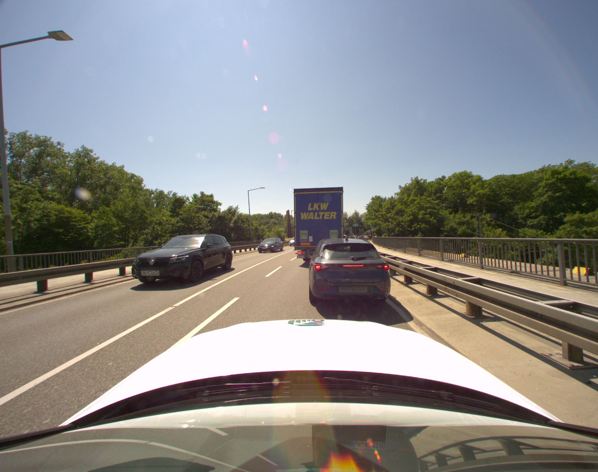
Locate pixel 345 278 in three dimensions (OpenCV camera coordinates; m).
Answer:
(0.81, 0.83, 4.25)

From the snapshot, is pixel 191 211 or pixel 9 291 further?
pixel 191 211

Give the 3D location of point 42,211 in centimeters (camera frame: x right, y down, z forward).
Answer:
(-3430, -295, 2947)

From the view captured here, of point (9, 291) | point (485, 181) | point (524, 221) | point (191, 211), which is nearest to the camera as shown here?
point (9, 291)

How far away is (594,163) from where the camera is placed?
177 feet

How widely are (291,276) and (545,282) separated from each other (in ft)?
22.6

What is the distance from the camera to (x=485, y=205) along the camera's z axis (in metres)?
56.4

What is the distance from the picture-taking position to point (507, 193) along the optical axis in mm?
55735

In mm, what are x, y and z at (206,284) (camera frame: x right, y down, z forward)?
(-3190, 1602, 7346)

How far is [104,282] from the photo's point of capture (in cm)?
768

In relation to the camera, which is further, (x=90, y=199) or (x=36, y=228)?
(x=90, y=199)

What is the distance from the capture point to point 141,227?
4016 centimetres

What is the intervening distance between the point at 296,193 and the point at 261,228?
36.5 metres

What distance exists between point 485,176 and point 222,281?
7092 cm

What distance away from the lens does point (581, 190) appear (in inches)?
1835

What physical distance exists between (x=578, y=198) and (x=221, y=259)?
224 ft

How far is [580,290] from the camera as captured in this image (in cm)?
437

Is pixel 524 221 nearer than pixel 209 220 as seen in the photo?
No

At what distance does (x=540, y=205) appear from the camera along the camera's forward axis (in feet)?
156

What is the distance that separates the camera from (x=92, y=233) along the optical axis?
118 ft

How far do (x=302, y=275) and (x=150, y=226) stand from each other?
34.9 meters

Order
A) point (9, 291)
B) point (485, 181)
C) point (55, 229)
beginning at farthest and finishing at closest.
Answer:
point (485, 181) → point (55, 229) → point (9, 291)

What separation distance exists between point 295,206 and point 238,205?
27.5m
